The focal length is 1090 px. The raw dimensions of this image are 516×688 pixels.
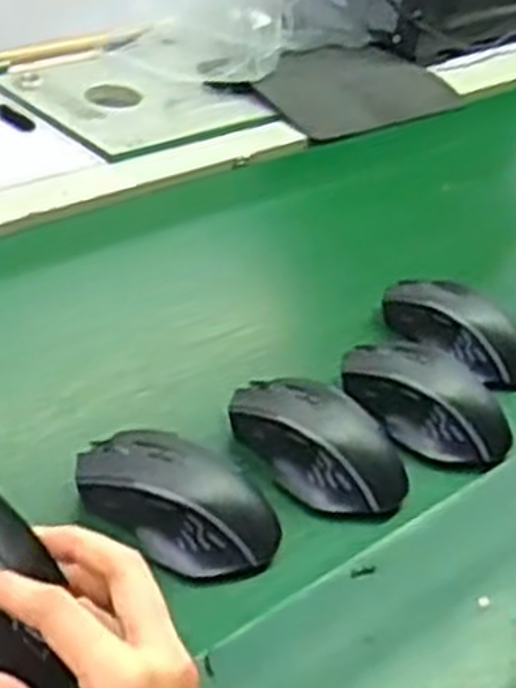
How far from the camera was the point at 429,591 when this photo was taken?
0.585 m

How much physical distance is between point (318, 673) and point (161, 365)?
10.76 inches

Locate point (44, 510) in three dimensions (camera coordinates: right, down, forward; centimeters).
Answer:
(-11.9, 9.2, 60.0)

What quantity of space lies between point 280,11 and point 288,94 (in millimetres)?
106

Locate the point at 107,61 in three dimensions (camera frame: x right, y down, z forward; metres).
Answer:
(-0.156, -0.291, 1.101)

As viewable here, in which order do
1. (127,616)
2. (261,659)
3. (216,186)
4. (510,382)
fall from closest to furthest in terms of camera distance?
(127,616)
(261,659)
(510,382)
(216,186)

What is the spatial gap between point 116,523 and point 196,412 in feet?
0.393

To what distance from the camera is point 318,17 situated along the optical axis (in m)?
1.215

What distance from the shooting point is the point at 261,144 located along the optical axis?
40.02 inches

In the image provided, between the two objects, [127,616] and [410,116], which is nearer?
[127,616]

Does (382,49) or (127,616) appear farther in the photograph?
(382,49)

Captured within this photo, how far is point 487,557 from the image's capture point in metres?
0.617

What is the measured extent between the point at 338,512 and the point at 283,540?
0.137ft

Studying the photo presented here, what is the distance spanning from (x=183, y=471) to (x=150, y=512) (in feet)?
0.092

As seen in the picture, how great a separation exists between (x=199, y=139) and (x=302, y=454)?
1.440 feet

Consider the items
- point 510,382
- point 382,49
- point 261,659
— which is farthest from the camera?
point 382,49

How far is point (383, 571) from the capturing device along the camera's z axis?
0.589 m

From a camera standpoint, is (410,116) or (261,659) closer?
(261,659)

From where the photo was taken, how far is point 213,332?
78.0 centimetres

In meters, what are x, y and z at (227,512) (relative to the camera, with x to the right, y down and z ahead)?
(-0.017, 0.089, 0.580)

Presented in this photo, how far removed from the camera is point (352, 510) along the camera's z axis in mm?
632

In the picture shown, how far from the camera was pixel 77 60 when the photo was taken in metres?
1.095

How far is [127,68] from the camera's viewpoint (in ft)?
3.582
